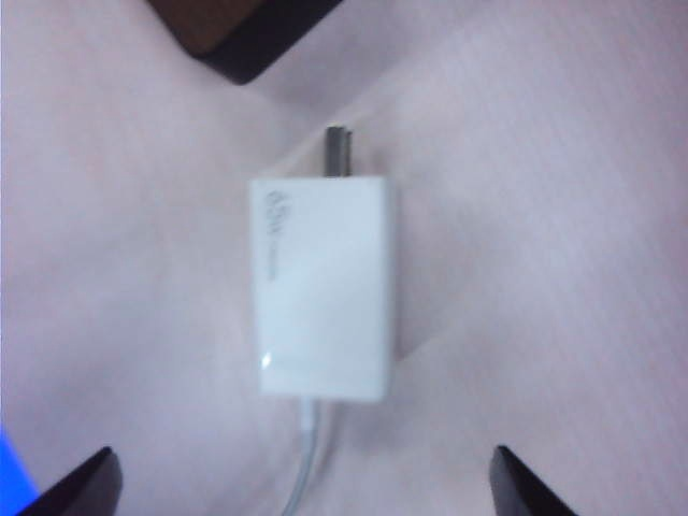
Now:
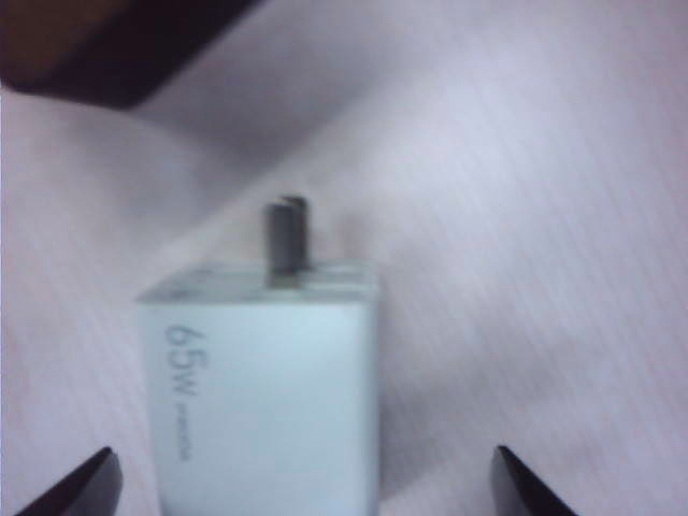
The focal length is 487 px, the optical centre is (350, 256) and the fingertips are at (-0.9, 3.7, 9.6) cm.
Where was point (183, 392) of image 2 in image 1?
[273, 235]
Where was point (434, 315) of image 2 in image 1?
[436, 218]
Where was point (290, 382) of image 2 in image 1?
[337, 227]
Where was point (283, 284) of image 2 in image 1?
[335, 175]
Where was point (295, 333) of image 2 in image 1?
[341, 195]
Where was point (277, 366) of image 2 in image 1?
[330, 216]
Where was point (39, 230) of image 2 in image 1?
[185, 160]
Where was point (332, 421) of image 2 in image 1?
[360, 252]
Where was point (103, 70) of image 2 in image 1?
[240, 49]
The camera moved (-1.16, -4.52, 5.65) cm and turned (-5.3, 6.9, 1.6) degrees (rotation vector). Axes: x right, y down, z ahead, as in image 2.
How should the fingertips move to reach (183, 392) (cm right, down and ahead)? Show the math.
In image 1: (273, 235)
Lens distortion: small
Without the rotation = (273, 235) rotated by (5.3, -6.9, -1.6) degrees = (209, 191)
Parallax in y = 191 - 392 = -201 px
Pixels from centre = 191 - 256 = -65 px
Depth = (focal length × move down - pixels from centre × move ahead) / parallax = (487 × (-4.52) - (-65) × 5.65) / (-201) = (-2201.24 - (-367.25)) / (-201) = -1833.99 / (-201) = 9.1 cm
Right of the camera = (x - centre x) × depth / focal length = (183 - 350) × 9.1 / 487 = -3.1 cm
Down from the camera = (y - centre y) × depth / focal length = (392 - 256) × 9.1 / 487 = 2.5 cm
Offset = (right, down, depth) - fingertips = (-3.1, 2.5, 9.1) - (-0.9, 3.7, 9.6) = (-2.2, -1.2, -0.5) cm
If I closed now, would that point be between the fingertips? maybe
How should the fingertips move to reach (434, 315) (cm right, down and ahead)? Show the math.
In image 1: (436, 218)
Lens distortion: small
Without the rotation = (436, 218) rotated by (5.3, -6.9, -1.6) degrees = (375, 171)
Parallax in y = 171 - 315 = -144 px
Pixels from centre = 171 - 256 = -85 px
Depth = (focal length × move down - pixels from centre × move ahead) / parallax = (487 × (-4.52) - (-85) × 5.65) / (-144) = (-2201.24 - (-480.25)) / (-144) = -1720.99 / (-144) = 12.0 cm
Right of the camera = (x - centre x) × depth / focal length = (434 - 350) × 12.0 / 487 = 2.1 cm
Down from the camera = (y - centre y) × depth / focal length = (315 - 256) × 12.0 / 487 = 1.5 cm
Offset = (right, down, depth) - fingertips = (2.1, 1.5, 12.0) - (-0.9, 3.7, 9.6) = (3.0, -2.2, 2.4) cm
If I closed now, would that point be between the fingertips? no
